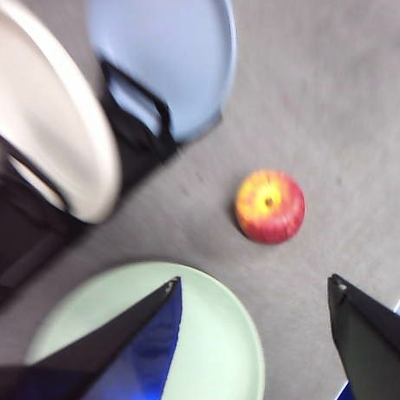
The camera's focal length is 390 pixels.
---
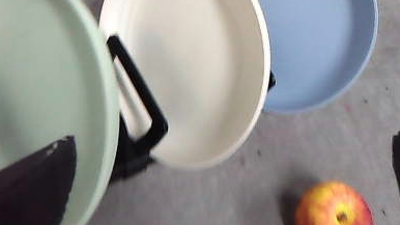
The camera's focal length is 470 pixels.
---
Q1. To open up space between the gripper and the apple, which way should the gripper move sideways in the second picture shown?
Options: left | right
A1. left

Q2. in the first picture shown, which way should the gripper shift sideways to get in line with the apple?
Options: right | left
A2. right

